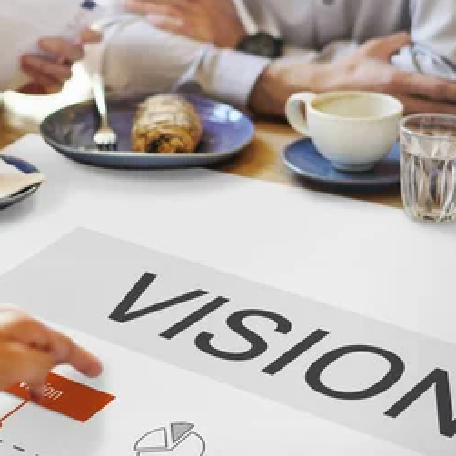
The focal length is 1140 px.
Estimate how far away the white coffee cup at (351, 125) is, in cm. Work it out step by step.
Opposite edges: (285, 116), (403, 116)
Actual size ~ 15.4 cm
Size in pixels = 403 - 285 = 118 px
Depth = focal length * actual size / size in pixels = 1140 * 15.4 / 118 = 148.8 cm
